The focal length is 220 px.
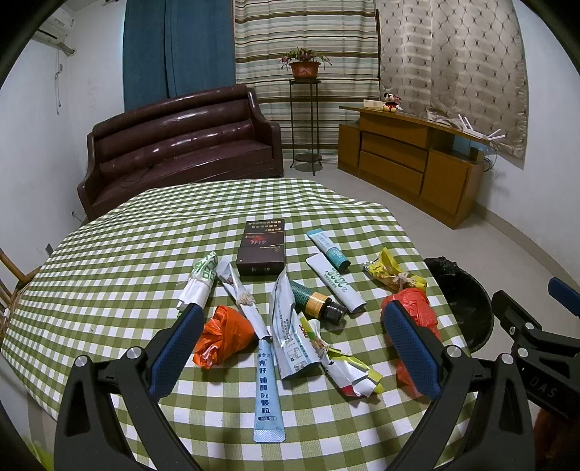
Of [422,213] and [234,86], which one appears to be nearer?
[422,213]

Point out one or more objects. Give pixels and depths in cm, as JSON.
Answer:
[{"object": "yellow wrapper", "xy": [390, 270], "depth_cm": 22.0}, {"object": "brown sofa", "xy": [178, 145], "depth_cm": 165.4}, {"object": "green checked table", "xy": [108, 261], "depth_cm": 27.3}, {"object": "long blue sachet", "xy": [269, 395], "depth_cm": 13.1}, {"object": "small bottle", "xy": [316, 303], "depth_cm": 18.7}, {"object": "dark box", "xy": [260, 247], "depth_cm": 25.1}]

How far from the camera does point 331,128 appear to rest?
1996 millimetres

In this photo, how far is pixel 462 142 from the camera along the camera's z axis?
1219mm

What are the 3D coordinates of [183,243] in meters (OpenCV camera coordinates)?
(-0.162, -0.001, 0.302)

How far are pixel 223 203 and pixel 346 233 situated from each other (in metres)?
0.255

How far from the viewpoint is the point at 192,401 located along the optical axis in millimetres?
131

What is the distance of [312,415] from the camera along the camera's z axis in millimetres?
126

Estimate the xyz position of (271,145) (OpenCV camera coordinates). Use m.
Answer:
(-0.185, -0.837, 1.754)

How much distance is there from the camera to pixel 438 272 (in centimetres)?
38.2

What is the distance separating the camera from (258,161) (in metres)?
1.767

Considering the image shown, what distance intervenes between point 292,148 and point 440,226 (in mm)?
1552

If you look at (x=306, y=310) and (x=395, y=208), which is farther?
(x=395, y=208)

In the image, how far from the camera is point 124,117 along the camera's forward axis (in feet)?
4.415

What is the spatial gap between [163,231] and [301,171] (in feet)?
6.223

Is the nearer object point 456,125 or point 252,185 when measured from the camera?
point 252,185

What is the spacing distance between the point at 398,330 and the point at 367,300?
0.403 feet

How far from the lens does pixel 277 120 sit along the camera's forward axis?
2.038m
